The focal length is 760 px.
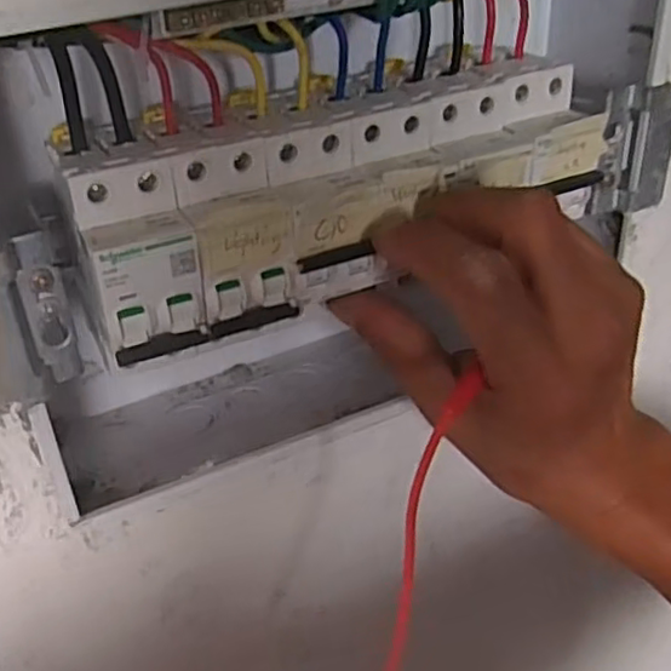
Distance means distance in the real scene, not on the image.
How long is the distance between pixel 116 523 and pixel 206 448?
0.054 metres

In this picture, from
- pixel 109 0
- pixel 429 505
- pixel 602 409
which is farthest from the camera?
pixel 429 505

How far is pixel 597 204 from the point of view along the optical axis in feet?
1.209

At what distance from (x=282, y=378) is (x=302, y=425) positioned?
3.4 centimetres

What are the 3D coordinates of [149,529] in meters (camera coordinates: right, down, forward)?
(-0.077, 0.081, 0.312)

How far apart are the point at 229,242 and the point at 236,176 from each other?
0.090 feet

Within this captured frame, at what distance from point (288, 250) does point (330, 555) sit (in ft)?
0.558

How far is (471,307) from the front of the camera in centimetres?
25.7

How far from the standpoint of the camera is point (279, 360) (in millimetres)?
387

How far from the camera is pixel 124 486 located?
31.8 centimetres

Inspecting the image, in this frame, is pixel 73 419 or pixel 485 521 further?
pixel 485 521

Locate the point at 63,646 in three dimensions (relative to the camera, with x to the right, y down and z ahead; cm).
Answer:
(-11.7, 13.4, 32.1)

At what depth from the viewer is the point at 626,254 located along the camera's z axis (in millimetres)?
377

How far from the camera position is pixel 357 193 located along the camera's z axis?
0.925 feet

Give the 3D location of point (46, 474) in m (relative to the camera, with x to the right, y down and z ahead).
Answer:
(-0.107, 0.052, 0.275)

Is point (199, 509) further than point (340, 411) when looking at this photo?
No

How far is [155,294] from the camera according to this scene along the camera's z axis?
0.262 meters

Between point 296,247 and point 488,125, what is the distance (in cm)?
10.3

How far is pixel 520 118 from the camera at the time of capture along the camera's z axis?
1.077 feet

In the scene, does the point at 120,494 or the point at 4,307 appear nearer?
the point at 4,307

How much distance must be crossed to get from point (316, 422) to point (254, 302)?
0.293 feet

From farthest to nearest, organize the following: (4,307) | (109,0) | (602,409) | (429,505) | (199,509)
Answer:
(429,505), (199,509), (602,409), (4,307), (109,0)

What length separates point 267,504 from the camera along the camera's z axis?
343 millimetres
